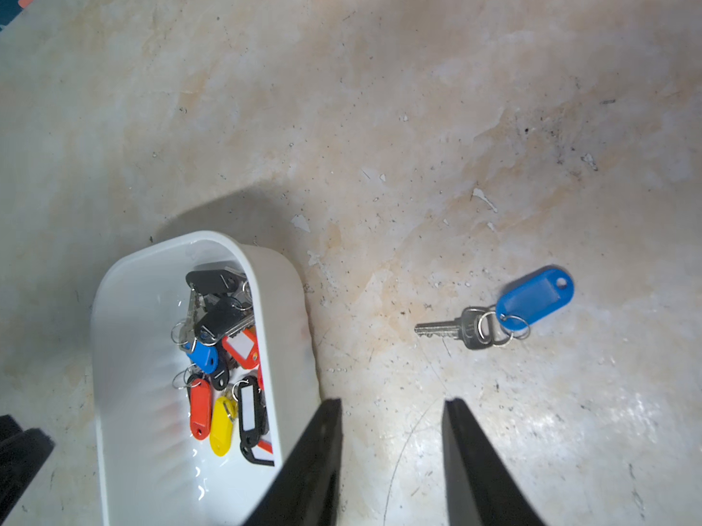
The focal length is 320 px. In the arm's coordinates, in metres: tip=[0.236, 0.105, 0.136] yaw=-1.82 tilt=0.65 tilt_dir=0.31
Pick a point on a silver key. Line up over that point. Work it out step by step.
Silver key: at (460, 329)
Going straight down, the gripper lands at: (452, 333)
Offset right in the image ~ 0.005 m
Offset up in the image ~ 0.002 m
Image right, in the arm's axes = (cos(yaw), sin(yaw)) = (cos(-1.82), sin(-1.82)) = (-0.247, -0.969)
Image up, in the arm's axes = (-sin(yaw), cos(yaw)) = (0.969, -0.247)
Move = offset right * image right + offset up * image up = 0.005 * (-0.247, -0.969) + 0.002 * (0.969, -0.247) = (0.001, -0.005) m
Target = tip + move = (0.236, 0.105) + (0.001, -0.005) = (0.237, 0.100) m
Distance to move = sqrt(0.001**2 + (-0.005)**2) = 0.005 m
Lined up before the move (within 0.02 m)? 0.005 < 0.02, so yes
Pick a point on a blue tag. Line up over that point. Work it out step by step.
Blue tag: at (546, 291)
Going straight down, the gripper lands at: (452, 333)
Offset right in the image ~ 0.056 m
Offset up in the image ~ 0.028 m
Image right, in the arm's axes = (cos(yaw), sin(yaw)) = (cos(-1.82), sin(-1.82)) = (-0.247, -0.969)
Image up, in the arm's axes = (-sin(yaw), cos(yaw)) = (0.969, -0.247)
Move = offset right * image right + offset up * image up = 0.056 * (-0.247, -0.969) + 0.028 * (0.969, -0.247) = (0.013, -0.061) m
Target = tip + move = (0.236, 0.105) + (0.013, -0.061) = (0.249, 0.044) m
Distance to move = sqrt(0.013**2 + (-0.061)**2) = 0.062 m
Lined up before the move (within 0.02 m)? 0.062 >= 0.02, so no
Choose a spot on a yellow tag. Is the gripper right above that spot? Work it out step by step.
Yellow tag: at (226, 407)
Going straight down, the gripper lands at: (452, 333)
Offset right in the image ~ -0.179 m
Offset up in the image ~ -0.068 m
Image right, in the arm's axes = (cos(yaw), sin(yaw)) = (cos(-1.82), sin(-1.82)) = (-0.247, -0.969)
Image up, in the arm's axes = (-sin(yaw), cos(yaw)) = (0.969, -0.247)
Move = offset right * image right + offset up * image up = -0.179 * (-0.247, -0.969) + (-0.068) * (0.969, -0.247) = (-0.022, 0.190) m
Target = tip + move = (0.236, 0.105) + (-0.022, 0.190) = (0.214, 0.295) m
Distance to move = sqrt((-0.022)**2 + 0.190**2) = 0.191 m
Lined up (within 0.02 m)? 0.191 >= 0.02, so no
